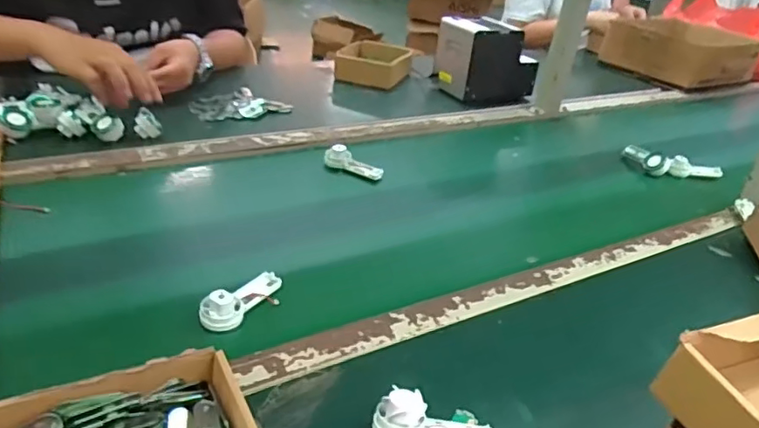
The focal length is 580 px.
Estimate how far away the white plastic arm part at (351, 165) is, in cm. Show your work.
Opposite edges: (324, 153), (383, 171)
Actual span ≈ 9.2 cm
Span in pixels = √((383 - 324)² + (171 - 153)²) = 62 px
Depth = focal length · actual span / span in pixels = 580 · 9.2 / 62 = 86.1 cm
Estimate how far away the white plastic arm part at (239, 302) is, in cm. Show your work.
Opposite edges: (198, 315), (282, 284)
Actual span ≈ 8.8 cm
Span in pixels = √((282 - 198)² + (315 - 284)²) = 90 px
Depth = focal length · actual span / span in pixels = 580 · 8.8 / 90 = 56.7 cm
